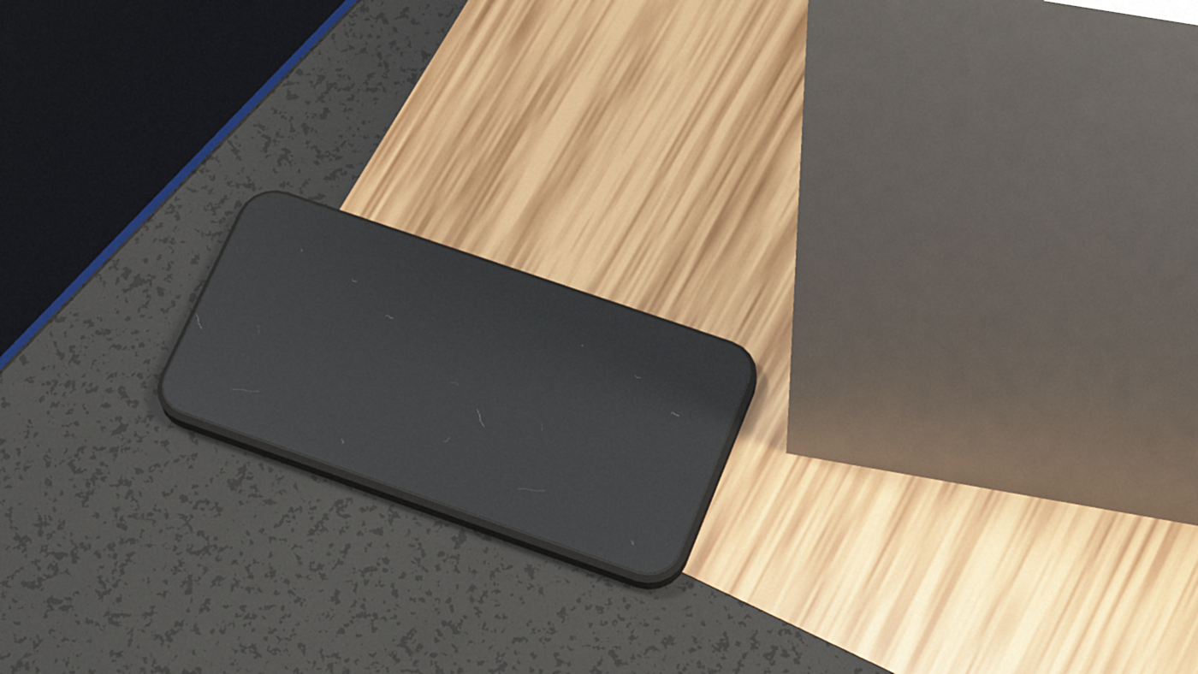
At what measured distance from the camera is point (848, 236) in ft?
2.328

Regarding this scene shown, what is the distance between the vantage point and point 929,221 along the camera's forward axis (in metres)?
0.695

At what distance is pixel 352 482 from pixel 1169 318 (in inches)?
8.89

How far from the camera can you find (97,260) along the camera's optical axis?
170.5cm

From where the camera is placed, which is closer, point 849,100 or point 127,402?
point 849,100

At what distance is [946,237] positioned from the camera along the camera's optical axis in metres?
0.700

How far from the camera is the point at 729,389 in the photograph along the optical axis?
2.723 feet

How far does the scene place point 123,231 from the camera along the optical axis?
67.37 inches

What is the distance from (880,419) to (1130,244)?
128 millimetres

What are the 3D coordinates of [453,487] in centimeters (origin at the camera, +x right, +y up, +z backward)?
(-3.8, -3.9, -82.1)

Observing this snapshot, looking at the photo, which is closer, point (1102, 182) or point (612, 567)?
point (1102, 182)

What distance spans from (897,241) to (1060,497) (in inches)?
5.49

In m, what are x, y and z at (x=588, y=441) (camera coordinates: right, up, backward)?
(-0.003, -0.027, -0.825)

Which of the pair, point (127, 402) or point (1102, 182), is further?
point (127, 402)

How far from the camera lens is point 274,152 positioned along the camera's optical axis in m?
0.874

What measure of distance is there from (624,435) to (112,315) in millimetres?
144

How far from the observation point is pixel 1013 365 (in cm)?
75.3

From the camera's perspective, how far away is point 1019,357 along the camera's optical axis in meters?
0.748

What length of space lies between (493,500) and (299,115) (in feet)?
0.431

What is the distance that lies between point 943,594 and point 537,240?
14.6 cm

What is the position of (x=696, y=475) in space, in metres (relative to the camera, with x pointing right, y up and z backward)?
(0.025, -0.036, -0.820)
